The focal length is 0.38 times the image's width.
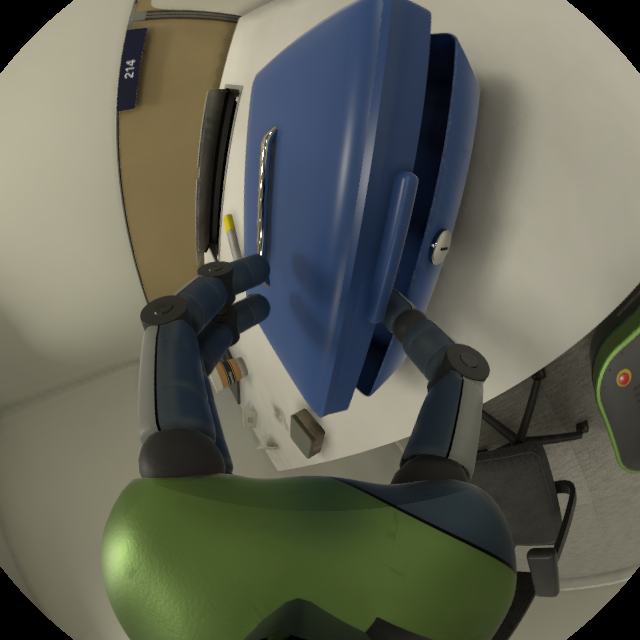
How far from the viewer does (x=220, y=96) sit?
0.331 m

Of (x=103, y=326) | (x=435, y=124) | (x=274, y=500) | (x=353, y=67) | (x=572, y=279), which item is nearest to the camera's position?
(x=274, y=500)

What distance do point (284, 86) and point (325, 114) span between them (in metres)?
0.057

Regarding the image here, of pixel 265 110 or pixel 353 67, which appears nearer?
pixel 353 67

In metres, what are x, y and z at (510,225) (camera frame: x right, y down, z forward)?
(0.115, -0.057, 0.108)

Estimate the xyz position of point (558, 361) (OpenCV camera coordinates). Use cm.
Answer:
(83.5, 14.5, 55.1)

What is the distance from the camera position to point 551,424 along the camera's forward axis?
1.910 feet

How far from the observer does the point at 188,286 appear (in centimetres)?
8.1

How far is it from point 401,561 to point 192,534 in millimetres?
28

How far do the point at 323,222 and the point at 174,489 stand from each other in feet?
0.326

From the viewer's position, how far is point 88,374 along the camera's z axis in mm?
858

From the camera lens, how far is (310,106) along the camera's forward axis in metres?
0.080

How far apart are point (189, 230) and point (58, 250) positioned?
481mm

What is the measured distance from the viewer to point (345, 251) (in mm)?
94

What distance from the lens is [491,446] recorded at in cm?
83.3

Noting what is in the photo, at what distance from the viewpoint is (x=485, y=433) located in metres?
0.856

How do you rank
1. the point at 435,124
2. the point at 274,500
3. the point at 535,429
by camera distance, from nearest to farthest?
the point at 274,500, the point at 435,124, the point at 535,429

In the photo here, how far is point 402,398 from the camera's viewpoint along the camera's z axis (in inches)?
8.92

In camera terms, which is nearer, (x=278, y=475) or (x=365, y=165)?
(x=365, y=165)

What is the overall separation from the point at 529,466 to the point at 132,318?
56.48 inches

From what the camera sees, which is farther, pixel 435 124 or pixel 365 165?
pixel 435 124

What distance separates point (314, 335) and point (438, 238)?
0.085m

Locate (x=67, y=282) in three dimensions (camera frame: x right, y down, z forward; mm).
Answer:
(-882, -131, 513)
